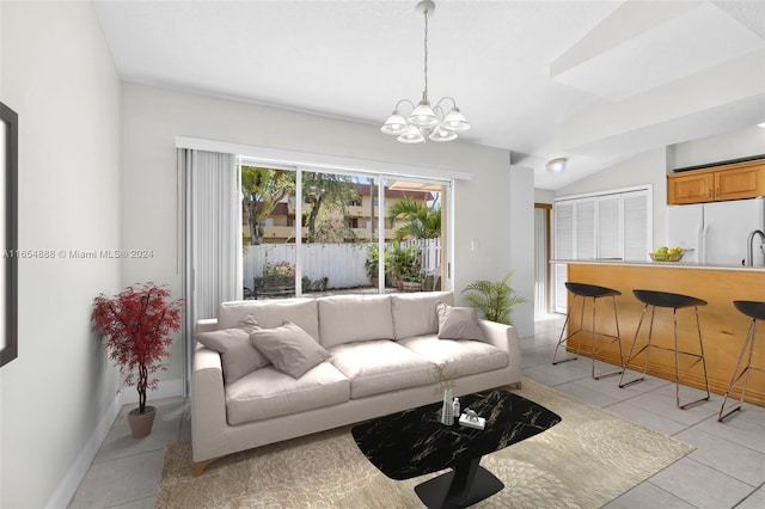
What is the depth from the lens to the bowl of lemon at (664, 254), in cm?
405.5
